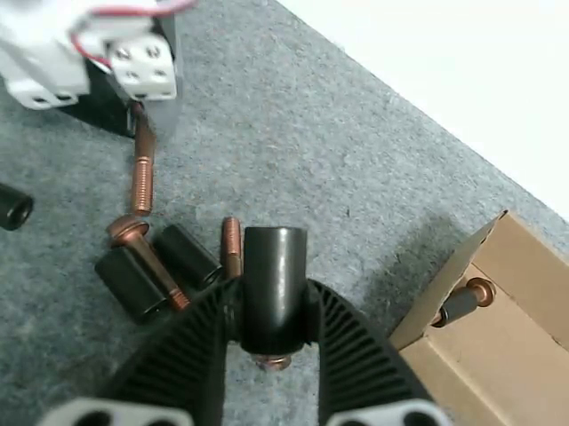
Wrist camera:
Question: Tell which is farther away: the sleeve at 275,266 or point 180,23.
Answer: point 180,23

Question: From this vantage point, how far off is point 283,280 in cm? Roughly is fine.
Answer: 12 centimetres

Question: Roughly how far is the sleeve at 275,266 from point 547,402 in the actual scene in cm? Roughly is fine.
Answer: 23 centimetres

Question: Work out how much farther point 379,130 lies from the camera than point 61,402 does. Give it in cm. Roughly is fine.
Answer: 22 centimetres

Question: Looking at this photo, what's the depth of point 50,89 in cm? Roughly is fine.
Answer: 15 centimetres

